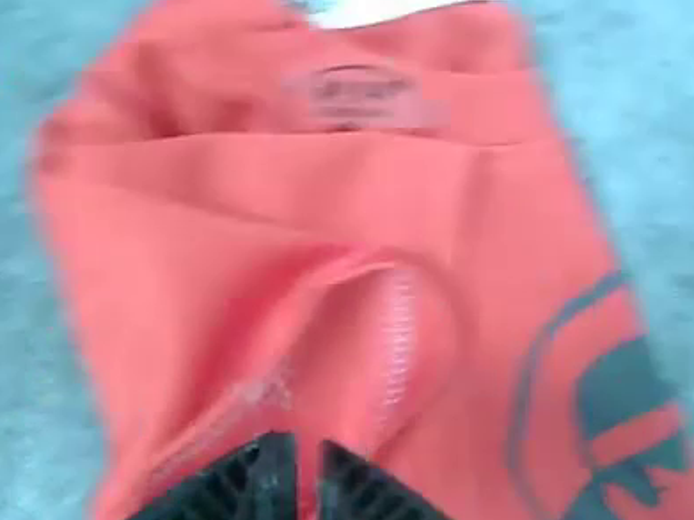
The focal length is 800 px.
From the camera's viewpoint, the closer of point (270,25) and point (615,213) is point (270,25).
As far as I can tell, point (595,387) is 21 centimeters from the camera.
Point (4,55) is at a depth of 19 centimeters.
Seen from the camera, point (197,73) lies at a depth of 18 centimeters.
Point (615,213) and point (4,55) are 15 centimeters apart.
The 3D distance between point (595,387) and point (425,157) comes to 8 centimeters.
Point (89,368) and point (197,73) sit about 8 centimeters from each other.
